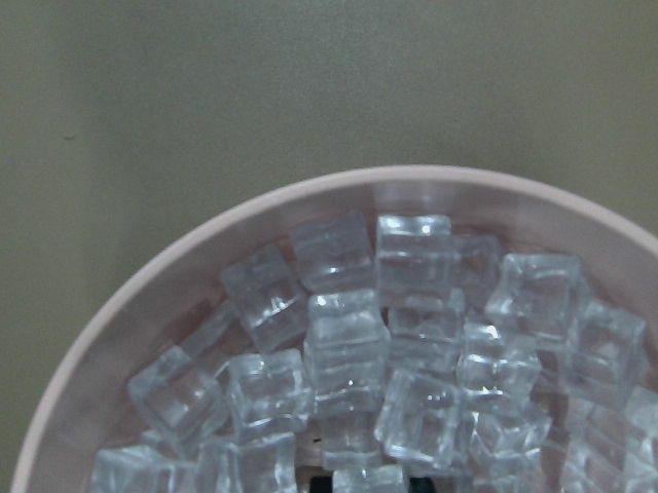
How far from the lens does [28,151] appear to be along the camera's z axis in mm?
213

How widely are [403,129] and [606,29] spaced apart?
0.325ft

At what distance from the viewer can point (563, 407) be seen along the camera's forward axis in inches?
6.25

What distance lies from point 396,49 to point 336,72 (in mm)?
28

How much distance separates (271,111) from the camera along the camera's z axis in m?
0.211

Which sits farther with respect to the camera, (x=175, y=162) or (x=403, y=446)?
(x=175, y=162)

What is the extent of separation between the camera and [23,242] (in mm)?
214

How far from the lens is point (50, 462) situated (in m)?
0.123

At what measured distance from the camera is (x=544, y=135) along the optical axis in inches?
8.23

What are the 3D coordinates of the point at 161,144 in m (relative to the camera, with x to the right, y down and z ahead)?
(-0.075, -0.045, 0.212)

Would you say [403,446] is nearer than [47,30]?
Yes

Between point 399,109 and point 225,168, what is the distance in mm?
81

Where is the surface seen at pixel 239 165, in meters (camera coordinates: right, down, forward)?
(-0.041, -0.035, 0.212)

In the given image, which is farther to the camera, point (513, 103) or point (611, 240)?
point (513, 103)

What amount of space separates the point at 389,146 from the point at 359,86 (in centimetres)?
2.9

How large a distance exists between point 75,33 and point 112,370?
0.160 metres

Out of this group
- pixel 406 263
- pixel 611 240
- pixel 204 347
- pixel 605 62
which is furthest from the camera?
pixel 605 62

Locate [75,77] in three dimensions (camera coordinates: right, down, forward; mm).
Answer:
(-114, -75, 212)

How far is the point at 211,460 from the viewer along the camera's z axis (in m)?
0.154

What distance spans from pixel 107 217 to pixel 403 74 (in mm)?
146

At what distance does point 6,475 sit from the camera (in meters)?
0.217

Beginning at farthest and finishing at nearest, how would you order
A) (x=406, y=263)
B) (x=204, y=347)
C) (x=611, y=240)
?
1. (x=204, y=347)
2. (x=406, y=263)
3. (x=611, y=240)

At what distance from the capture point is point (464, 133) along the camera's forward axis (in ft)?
0.687
